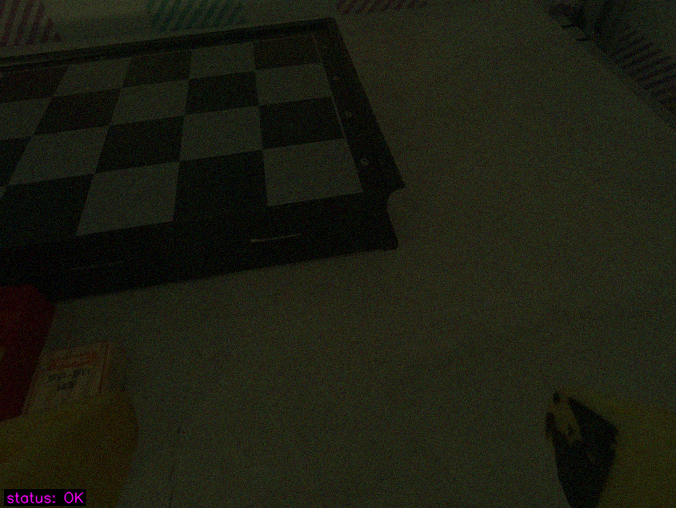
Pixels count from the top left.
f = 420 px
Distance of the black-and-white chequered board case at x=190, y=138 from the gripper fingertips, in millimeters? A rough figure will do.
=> 166 millimetres
